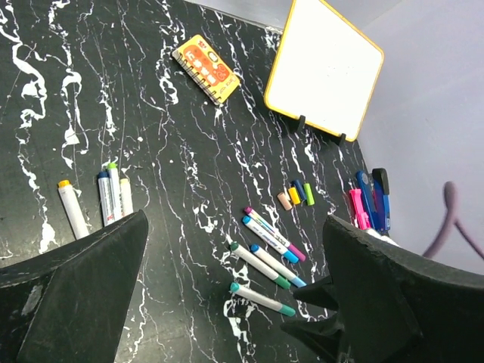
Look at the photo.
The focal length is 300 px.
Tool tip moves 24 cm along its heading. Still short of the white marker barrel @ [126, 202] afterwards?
no
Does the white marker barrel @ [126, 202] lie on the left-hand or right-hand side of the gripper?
left
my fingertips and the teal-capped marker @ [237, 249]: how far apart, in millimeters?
276 mm
